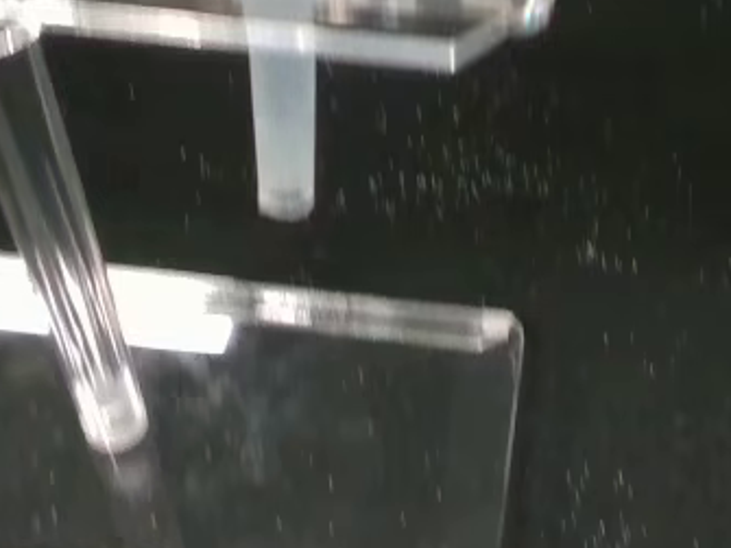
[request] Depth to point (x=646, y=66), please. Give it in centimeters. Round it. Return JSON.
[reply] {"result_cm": 43}
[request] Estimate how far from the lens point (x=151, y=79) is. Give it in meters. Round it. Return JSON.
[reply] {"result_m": 0.43}
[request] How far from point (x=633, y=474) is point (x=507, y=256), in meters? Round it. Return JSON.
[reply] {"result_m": 0.08}
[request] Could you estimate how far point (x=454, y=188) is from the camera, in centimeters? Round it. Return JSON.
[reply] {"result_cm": 40}
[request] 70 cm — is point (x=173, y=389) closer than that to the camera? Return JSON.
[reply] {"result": true}
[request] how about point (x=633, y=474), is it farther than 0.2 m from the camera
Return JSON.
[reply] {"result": true}
